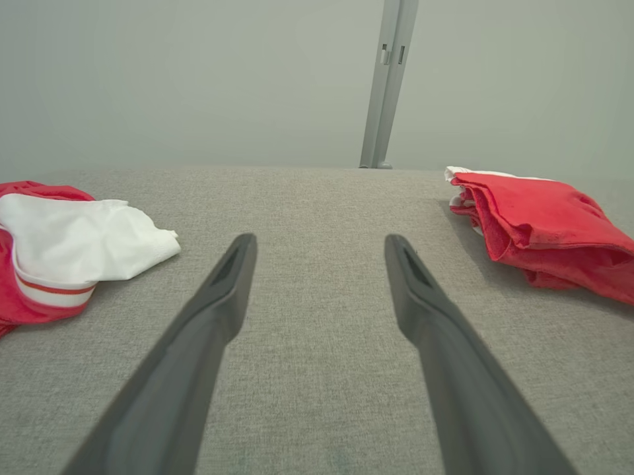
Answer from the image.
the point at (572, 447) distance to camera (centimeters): 17.6
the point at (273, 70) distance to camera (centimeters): 64.1
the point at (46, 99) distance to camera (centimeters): 61.0
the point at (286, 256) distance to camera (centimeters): 27.3
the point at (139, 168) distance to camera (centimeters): 41.0
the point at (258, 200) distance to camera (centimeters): 34.6
